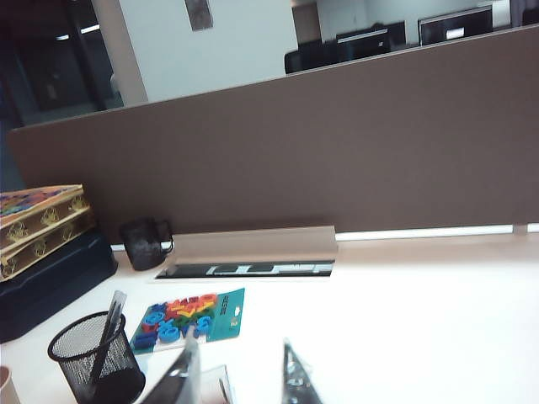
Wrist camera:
1. Applying a synthetic depth-of-field filter focused right near the lens, which would lose less detail, the beige paper cup or the black mug?
the beige paper cup
2. Which way should a virtual pan shift the view, right or left, so that the black mug drifts toward the edge?
right
3. Which side should I shove the beige paper cup from, left or right, so it slides out of the frame across the closer side edge?
right
4. If the camera had to face the beige paper cup squarely, which way would it rotate, right or left?
left
5. If this image were a map with north pointing down, which of the black mug or the beige paper cup would lie further north?
the beige paper cup
6. Sliding the black mug straight sideways out of the frame, which way is the longer trip, left or right?
right
